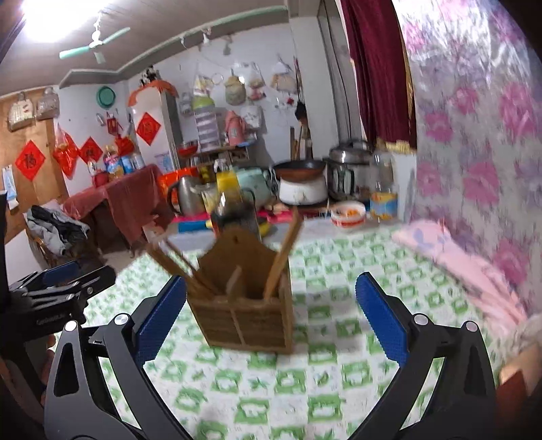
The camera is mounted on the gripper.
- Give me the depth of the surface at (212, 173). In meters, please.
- about 2.15 metres
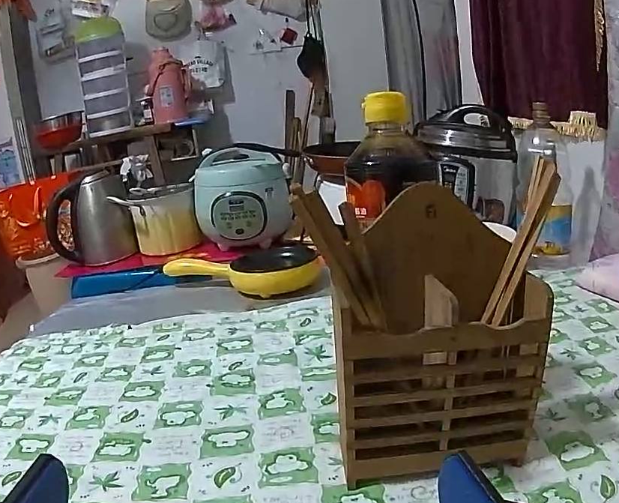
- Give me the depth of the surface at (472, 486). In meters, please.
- about 0.09 metres
